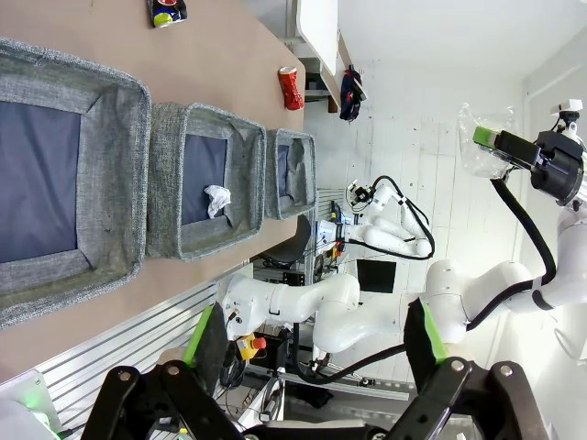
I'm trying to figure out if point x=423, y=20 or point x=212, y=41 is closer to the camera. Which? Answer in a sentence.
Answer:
That would be point x=212, y=41.
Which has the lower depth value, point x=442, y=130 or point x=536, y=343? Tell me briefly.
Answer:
point x=536, y=343
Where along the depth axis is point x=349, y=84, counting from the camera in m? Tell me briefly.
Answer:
2.65 m, roughly.
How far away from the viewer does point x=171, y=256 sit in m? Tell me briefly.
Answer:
0.43 m or so.
